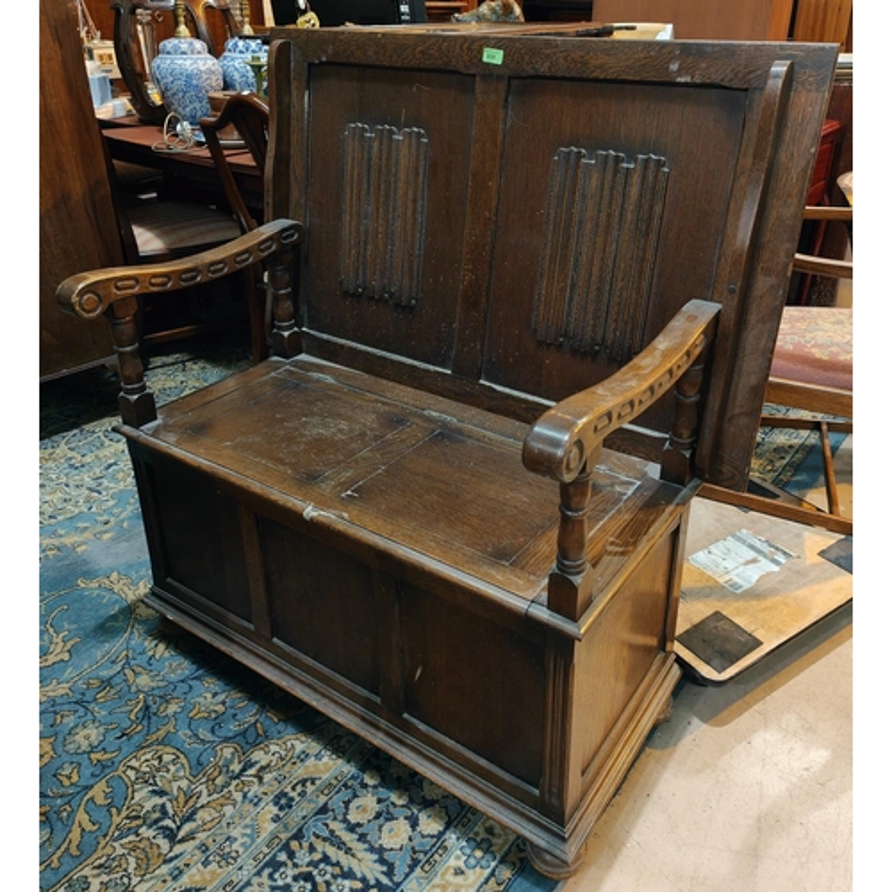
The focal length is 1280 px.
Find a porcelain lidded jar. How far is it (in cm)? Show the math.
Pixel: (186, 77)
Endpoints: (177, 38), (197, 125)
Apparent size = sqrt((197 - 177)^2 + (125 - 38)^2) = 89 px
Actual size ≈ 23.0 cm
Depth = focal length * actual size / apparent size = 1280 * 23.0 / 89 = 330.8 cm
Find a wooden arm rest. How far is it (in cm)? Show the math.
Pixel: (172, 272)
Endpoints: (57, 302), (302, 234)
Apparent size = sqrt((302 - 57)^2 + (302 - 234)^2) = 254 px
Actual size ≈ 41.5 cm
Depth = focal length * actual size / apparent size = 1280 * 41.5 / 254 = 209.1 cm
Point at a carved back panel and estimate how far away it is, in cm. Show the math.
Pixel: (546, 209)
Endpoints: (268, 182), (798, 231)
Apparent size = sqrt((798 - 268)^2 + (231 - 182)^2) = 532 px
Actual size ≈ 84.3 cm
Depth = focal length * actual size / apparent size = 1280 * 84.3 / 532 = 202.8 cm
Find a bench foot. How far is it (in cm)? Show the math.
Pixel: (553, 862)
Endpoints: (527, 853), (578, 867)
Apparent size = sqrt((578 - 527)^2 + (867 - 853)^2) = 53 px
Actual size ≈ 7.8 cm
Depth = focal length * actual size / apparent size = 1280 * 7.8 / 53 = 188.4 cm
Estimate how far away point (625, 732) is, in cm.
202.4
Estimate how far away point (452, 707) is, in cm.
194.9
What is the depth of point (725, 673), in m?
2.187
